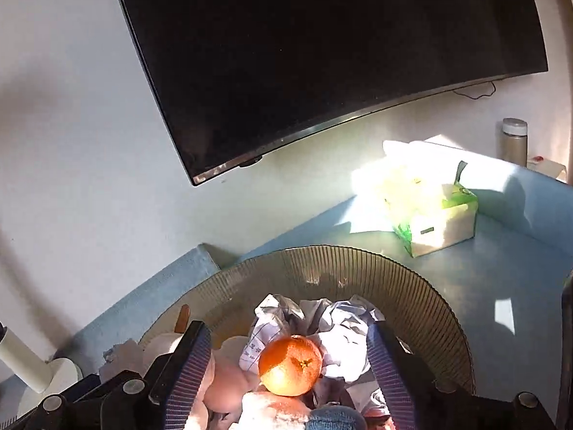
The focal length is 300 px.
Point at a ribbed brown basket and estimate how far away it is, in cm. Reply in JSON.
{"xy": [380, 274], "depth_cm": 25.6}
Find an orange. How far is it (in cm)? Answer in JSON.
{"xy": [290, 365], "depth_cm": 16.6}
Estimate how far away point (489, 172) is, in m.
0.321
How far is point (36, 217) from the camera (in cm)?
29.2
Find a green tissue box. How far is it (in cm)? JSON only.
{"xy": [434, 211], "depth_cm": 31.6}
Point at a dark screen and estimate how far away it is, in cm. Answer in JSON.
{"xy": [322, 16], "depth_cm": 24.9}
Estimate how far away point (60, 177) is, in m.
0.291
